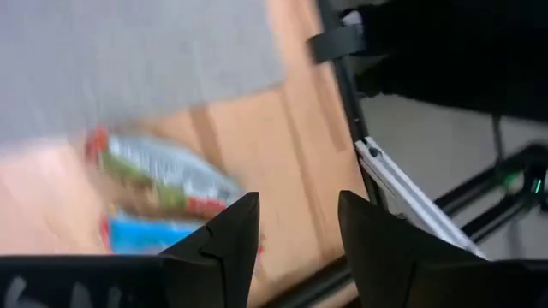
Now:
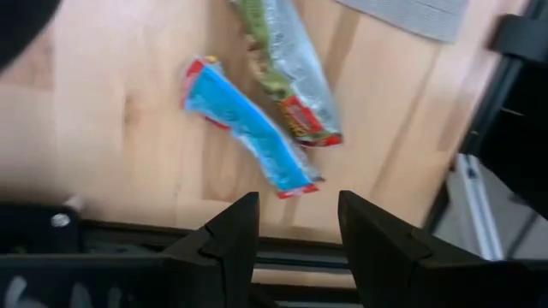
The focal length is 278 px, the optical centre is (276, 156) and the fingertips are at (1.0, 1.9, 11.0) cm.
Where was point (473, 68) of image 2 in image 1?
[317, 82]
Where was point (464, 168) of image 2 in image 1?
[367, 151]
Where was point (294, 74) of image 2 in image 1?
[182, 178]
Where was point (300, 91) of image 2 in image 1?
[195, 189]
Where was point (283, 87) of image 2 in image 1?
[179, 196]
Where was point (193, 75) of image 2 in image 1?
[107, 234]
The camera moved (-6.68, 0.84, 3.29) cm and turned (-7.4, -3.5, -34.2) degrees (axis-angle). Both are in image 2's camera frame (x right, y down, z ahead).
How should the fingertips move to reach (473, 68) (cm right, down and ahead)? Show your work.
Match in image 1: (317, 82)
Lens distortion: small
With the camera's turn undone = (317, 82) rotated by (7.4, 3.5, 34.2) degrees = (383, 86)
Parallax in x = 383 − 473 = -90 px
Pixels from centre = 383 − 276 = 107 px
Depth = (focal length × move right − pixels from centre × move ahead) ÷ parallax = (278 × (-6.68) − 107 × 3.29) ÷ (-90) = (-1857.04 − 352.03) ÷ (-90) = -2209.07 ÷ (-90) = 24.5 cm
Right of the camera ≈ 17.6 cm
Down from the camera ≈ -8.0 cm
From the fingertips = (right, down, depth) − fingertips = (17.6, -8.0, 24.5) − (1.0, 1.9, 11.0) = (16.6, -9.9, 13.5) cm
Would the fingertips close on that exact spot? no
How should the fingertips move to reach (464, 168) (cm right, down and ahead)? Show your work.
Match in image 1: (367, 151)
Lens distortion: small
With the camera's turn undone = (367, 151) rotated by (7.4, 3.5, 34.2) degrees = (382, 175)
Parallax in x = 382 − 464 = -82 px
Pixels from centre = 382 − 276 = 106 px
Depth = (focal length × move right − pixels from centre × move ahead) ÷ parallax = (278 × (-6.68) − 106 × 3.29) ÷ (-82) = (-1857.04 − 348.74) ÷ (-82) = -2205.78 ÷ (-82) = 26.9 cm
Right of the camera ≈ 18.4 cm
Down from the camera ≈ 1.2 cm
From the fingertips = (right, down, depth) − fingertips = (18.4, 1.2, 26.9) − (1.0, 1.9, 11.0) = (17.4, -0.7, 15.9) cm
Would the fingertips close on that exact spot? no
